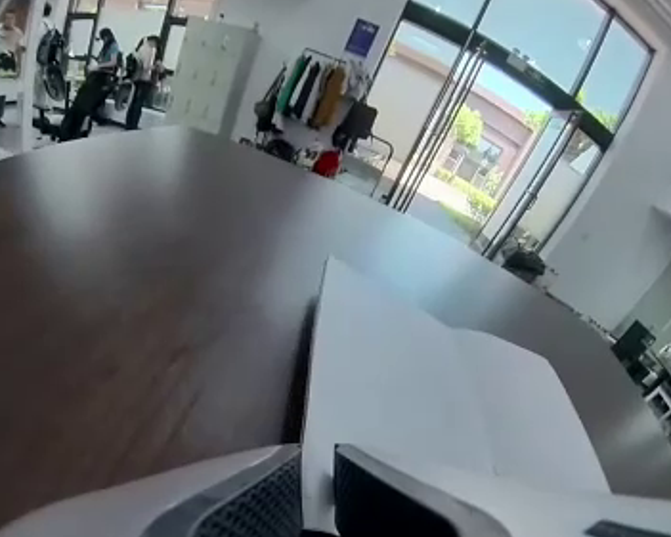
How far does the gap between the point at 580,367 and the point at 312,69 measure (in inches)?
143.22

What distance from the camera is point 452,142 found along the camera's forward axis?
12.657 feet

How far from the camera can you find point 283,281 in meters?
0.28

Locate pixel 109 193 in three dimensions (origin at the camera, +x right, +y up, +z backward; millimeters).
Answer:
(-252, 92, -271)

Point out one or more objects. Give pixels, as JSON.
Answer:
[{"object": "white page", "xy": [434, 381]}]

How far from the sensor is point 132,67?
296.2 cm

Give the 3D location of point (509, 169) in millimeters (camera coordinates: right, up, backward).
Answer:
(2564, 1513, -3902)

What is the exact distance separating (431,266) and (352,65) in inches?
137.31

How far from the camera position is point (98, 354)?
13.8cm

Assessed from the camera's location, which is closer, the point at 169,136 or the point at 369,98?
the point at 169,136

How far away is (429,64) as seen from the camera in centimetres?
335.2

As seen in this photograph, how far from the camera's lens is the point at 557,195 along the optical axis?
148.52 inches

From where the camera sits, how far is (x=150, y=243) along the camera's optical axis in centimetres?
23.7

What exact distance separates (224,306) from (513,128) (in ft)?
15.64

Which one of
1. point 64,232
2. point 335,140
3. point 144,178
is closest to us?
point 64,232

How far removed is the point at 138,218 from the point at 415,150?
4.16 m

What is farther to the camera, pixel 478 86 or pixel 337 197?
pixel 478 86

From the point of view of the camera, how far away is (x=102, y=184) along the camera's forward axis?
0.28 m
